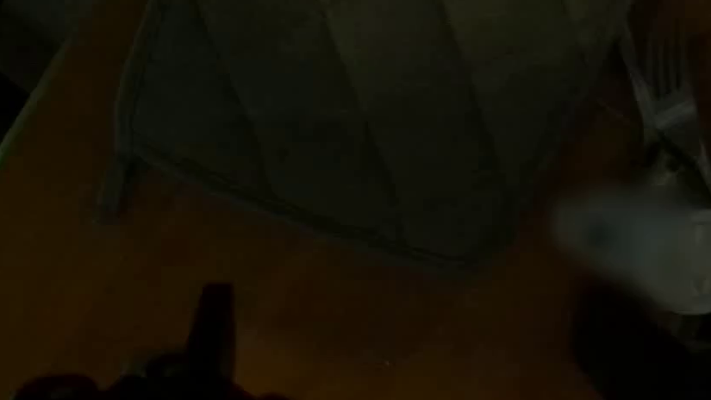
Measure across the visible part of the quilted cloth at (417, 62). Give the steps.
Real size ≈ 21.8 cm
Edge pixels: (146, 16), (584, 91)
Size in pixels = √((584 - 146)² + (91 - 16)²) = 444 px
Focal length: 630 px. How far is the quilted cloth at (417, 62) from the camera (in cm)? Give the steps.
Depth = focal length · real size / size in pixels = 630 · 21.8 / 444 = 30.9 cm
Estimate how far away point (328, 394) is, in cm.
34.1
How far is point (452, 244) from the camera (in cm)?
32.7
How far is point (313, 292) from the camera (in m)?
0.33
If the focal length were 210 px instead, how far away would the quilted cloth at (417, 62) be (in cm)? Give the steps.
Depth = focal length · real size / size in pixels = 210 · 21.8 / 444 = 10.3 cm
